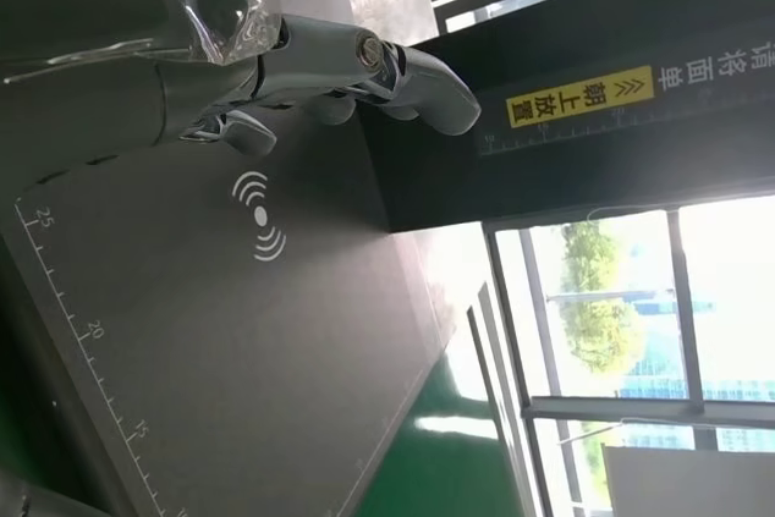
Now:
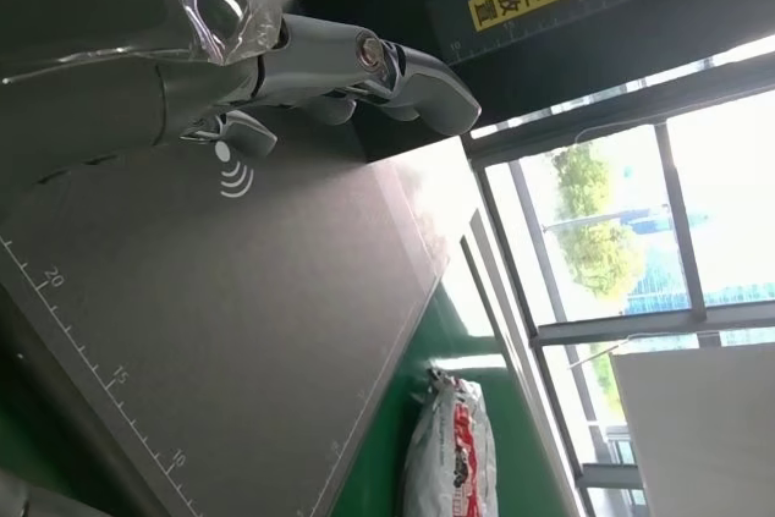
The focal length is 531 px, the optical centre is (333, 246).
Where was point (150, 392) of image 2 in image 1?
[166, 448]
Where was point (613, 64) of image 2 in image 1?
[634, 170]
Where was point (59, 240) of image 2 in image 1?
[105, 294]
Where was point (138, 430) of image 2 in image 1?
[150, 486]
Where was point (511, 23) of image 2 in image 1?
[545, 125]
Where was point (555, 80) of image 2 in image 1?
[578, 181]
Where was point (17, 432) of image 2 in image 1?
[38, 475]
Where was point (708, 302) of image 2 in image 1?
[706, 394]
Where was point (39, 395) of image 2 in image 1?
[64, 442]
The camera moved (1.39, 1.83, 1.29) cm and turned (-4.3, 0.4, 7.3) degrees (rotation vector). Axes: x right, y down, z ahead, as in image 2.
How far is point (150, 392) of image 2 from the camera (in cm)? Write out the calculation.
Same point in image 1: (166, 448)
Lens distortion: small
Corrected for the turn = (166, 448) rotated by (4.3, -0.4, -7.3) degrees = (190, 423)
Parallax in x = 190 - 150 = 40 px
Pixels from centre = 190 - 333 = -143 px
Depth = (focal length * move right - pixels from centre * move ahead) / parallax = (531 * 1.39 - (-143) * 1.29) / 40 = (738.09 - (-184.47)) / 40 = 922.56 / 40 = 23.1 cm
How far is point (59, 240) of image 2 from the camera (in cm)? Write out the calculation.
Same point in image 1: (105, 294)
Lens distortion: small
Corrected for the turn = (105, 294) rotated by (4.3, -0.4, -7.3) degrees = (107, 283)
Parallax in x = 107 - 59 = 48 px
Pixels from centre = 107 - 333 = -226 px
Depth = (focal length * move right - pixels from centre * move ahead) / parallax = (531 * 1.39 - (-226) * 1.29) / 48 = (738.09 - (-291.54)) / 48 = 1029.63 / 48 = 21.5 cm
